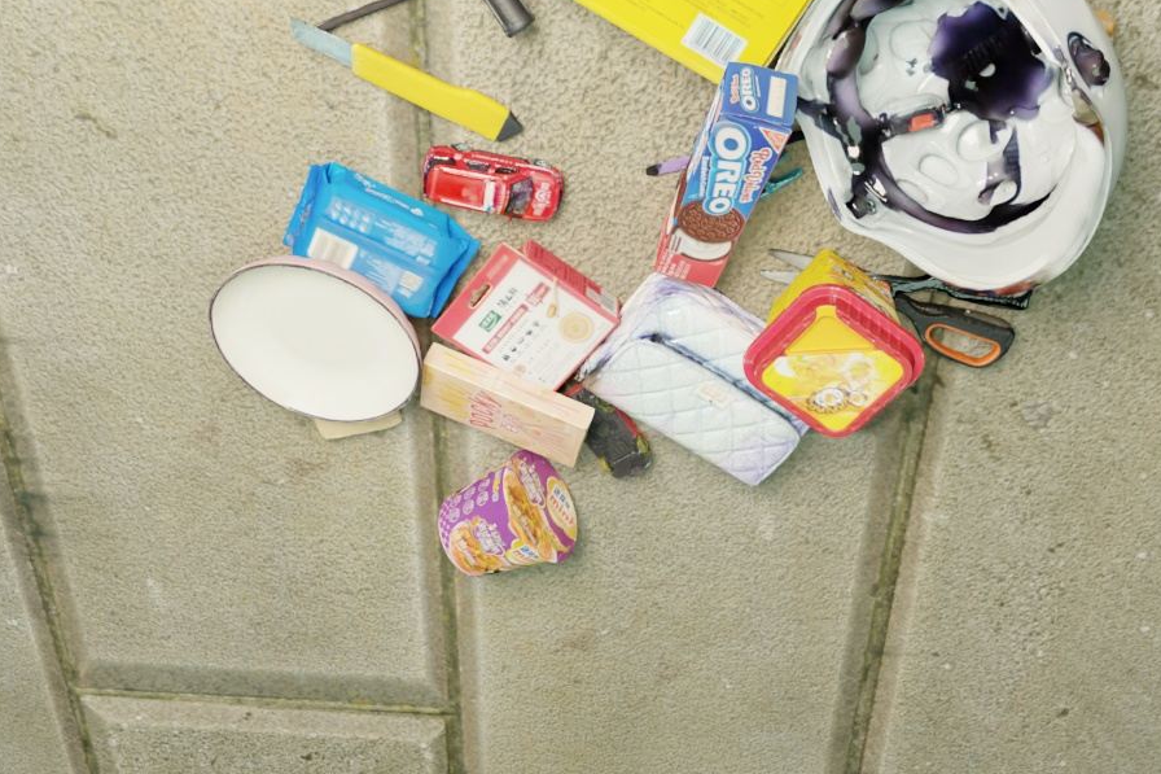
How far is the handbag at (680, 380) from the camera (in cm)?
105.3
